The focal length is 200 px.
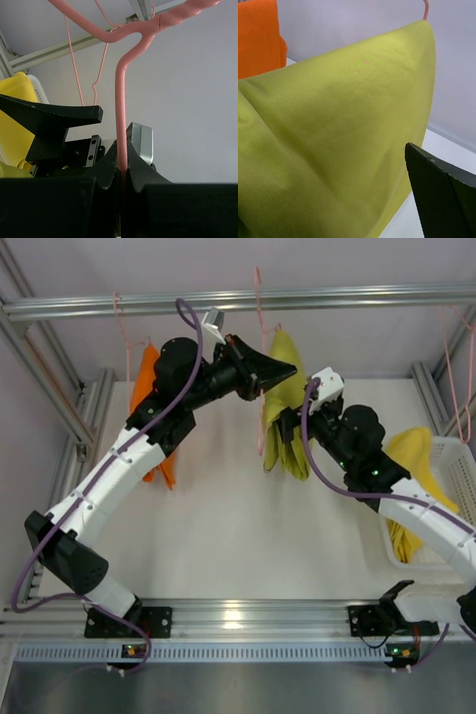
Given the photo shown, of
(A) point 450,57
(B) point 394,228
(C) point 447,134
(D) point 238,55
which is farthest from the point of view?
(C) point 447,134

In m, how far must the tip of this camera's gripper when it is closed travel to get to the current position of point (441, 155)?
0.465

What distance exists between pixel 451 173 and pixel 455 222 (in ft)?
0.067

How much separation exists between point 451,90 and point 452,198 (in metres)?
0.484

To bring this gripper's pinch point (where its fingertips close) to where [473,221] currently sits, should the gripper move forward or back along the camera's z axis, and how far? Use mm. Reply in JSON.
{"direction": "back", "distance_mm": 82}

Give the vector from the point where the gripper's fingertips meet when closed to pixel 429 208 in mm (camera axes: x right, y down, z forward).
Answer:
(45, 26, -45)

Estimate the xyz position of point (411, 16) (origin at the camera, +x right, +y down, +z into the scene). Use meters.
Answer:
(0.124, -0.235, 0.444)

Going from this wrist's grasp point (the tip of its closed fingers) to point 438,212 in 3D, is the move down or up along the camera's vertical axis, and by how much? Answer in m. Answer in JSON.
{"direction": "down", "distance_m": 0.023}

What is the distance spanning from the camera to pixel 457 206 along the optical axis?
0.077 meters

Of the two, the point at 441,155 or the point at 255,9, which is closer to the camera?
the point at 255,9

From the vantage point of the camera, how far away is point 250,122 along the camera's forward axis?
9.5 centimetres

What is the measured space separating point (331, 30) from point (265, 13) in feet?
0.766

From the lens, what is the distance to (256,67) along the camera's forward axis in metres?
0.395

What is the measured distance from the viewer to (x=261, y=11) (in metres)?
0.368

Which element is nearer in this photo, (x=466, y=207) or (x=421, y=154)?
(x=466, y=207)

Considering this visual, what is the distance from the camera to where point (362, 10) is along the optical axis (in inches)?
19.38

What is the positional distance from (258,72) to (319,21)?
279 mm

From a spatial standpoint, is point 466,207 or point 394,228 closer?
point 466,207

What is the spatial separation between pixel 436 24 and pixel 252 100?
0.442 m

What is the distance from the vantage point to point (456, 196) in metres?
0.078

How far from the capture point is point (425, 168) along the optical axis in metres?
0.110

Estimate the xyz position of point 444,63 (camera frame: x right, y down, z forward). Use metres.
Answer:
(0.211, -0.134, 0.470)

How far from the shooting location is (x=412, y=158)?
0.133 meters

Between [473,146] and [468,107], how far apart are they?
13.8cm

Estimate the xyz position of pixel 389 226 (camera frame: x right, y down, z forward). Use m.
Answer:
(0.068, 0.226, 0.403)

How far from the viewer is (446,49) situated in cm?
45.0

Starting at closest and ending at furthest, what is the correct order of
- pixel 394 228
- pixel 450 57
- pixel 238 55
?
pixel 238 55 < pixel 394 228 < pixel 450 57
